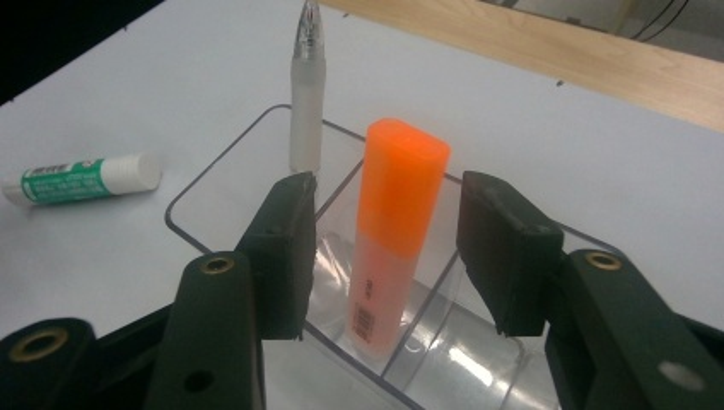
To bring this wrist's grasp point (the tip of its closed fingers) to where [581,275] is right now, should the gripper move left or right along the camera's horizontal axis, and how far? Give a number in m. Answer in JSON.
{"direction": "right", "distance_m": 0.031}

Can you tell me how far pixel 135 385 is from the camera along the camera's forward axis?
6.3cm

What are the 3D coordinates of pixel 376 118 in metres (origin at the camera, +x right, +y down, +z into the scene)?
(0.011, -0.063, 0.272)

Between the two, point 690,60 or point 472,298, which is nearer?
point 472,298

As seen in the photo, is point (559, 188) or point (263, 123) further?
point (263, 123)

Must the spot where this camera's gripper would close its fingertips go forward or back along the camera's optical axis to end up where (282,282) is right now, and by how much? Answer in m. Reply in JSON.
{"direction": "back", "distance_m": 0.034}

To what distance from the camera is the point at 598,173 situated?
22.5 cm

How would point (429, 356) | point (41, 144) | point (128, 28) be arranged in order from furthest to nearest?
point (128, 28) → point (41, 144) → point (429, 356)

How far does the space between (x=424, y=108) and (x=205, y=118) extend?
17.2cm

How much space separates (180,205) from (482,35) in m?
0.297

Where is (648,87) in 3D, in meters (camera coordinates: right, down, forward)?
(0.220, -0.090, 0.283)

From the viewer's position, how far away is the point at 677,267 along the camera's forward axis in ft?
0.624

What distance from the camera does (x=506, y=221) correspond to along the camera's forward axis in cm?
7.9

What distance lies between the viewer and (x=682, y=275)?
7.38 inches

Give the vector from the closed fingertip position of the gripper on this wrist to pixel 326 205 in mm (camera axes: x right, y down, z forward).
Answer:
(-31, -6, 122)

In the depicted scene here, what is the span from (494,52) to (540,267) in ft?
0.993

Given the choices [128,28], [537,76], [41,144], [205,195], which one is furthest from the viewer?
[128,28]

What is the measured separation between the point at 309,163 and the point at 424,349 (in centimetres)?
10.9

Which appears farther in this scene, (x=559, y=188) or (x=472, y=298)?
(x=559, y=188)

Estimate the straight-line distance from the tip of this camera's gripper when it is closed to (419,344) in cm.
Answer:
9.5

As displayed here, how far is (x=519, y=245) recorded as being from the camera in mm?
74

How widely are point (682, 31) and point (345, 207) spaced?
161.2 cm

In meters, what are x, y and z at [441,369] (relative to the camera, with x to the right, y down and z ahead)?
(0.038, 0.078, 0.175)

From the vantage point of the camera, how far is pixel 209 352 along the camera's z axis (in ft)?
0.175

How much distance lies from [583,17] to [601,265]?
65.49 inches

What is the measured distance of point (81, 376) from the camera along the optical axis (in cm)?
5.4

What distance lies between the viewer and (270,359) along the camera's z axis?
0.621 ft
